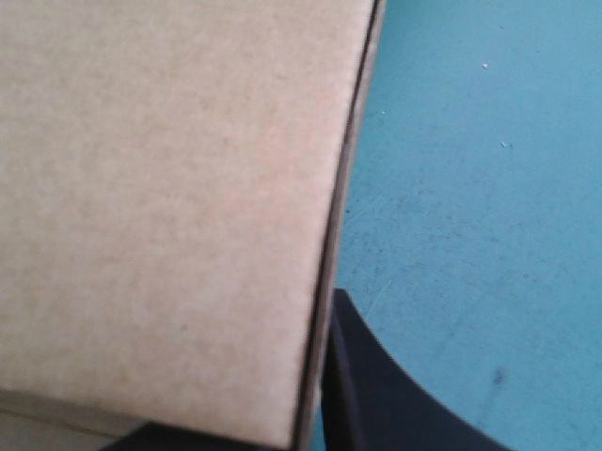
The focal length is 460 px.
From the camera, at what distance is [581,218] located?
272mm

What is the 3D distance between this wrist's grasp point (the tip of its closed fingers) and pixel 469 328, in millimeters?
155

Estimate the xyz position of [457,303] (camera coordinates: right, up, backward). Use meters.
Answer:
(0.085, -0.054, -0.251)

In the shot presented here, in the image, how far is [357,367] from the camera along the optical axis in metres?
0.08

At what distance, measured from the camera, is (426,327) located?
9.69 inches

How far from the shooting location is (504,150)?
291mm

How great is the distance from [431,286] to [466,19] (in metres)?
0.20

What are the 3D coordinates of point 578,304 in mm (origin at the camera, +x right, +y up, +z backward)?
(149, -54, -251)

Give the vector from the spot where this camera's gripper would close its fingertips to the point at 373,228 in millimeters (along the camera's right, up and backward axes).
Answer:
(42, 18, -147)

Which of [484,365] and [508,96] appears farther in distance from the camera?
[508,96]

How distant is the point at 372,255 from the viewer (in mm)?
263

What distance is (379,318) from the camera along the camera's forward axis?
248 mm

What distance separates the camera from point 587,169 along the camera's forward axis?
0.936 ft

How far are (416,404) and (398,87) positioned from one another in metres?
0.27

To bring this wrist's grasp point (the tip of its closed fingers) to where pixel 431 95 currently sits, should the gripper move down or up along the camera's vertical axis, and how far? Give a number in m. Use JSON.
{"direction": "up", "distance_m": 0.104}

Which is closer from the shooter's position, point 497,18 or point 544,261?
point 544,261

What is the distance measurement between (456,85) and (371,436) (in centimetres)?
28.9

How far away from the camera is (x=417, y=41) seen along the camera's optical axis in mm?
327

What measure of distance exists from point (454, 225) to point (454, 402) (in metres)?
0.10

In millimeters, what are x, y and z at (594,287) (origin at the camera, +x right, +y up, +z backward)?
(160, -45, -255)

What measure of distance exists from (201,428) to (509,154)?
275 mm

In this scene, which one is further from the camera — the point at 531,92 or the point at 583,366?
the point at 531,92

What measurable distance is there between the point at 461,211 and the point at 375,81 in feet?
0.34

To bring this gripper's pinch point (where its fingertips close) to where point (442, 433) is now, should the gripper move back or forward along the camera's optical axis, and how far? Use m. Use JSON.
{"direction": "back", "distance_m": 0.059}

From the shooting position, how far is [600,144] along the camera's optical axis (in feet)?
0.96
